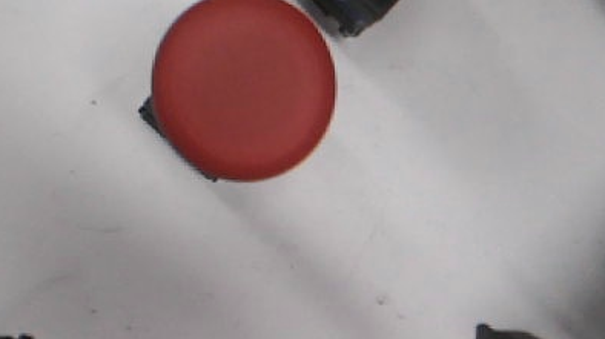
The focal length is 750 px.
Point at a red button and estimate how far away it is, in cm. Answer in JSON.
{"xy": [243, 68], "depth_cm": 15.2}
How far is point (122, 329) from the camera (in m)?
0.23
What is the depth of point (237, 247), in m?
0.23
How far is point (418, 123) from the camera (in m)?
0.23
